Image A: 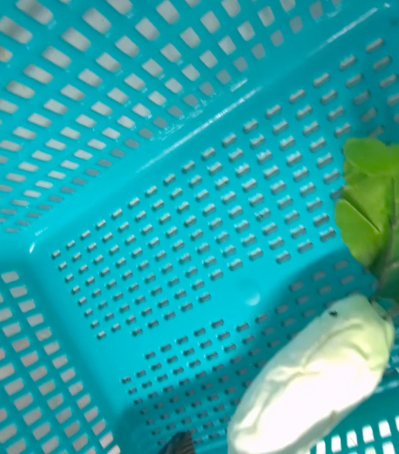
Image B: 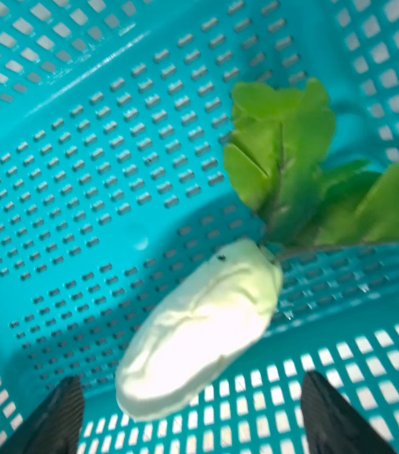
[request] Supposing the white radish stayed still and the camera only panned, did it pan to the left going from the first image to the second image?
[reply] no
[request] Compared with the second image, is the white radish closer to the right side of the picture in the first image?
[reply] yes
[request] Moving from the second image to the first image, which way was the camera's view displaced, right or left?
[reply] left
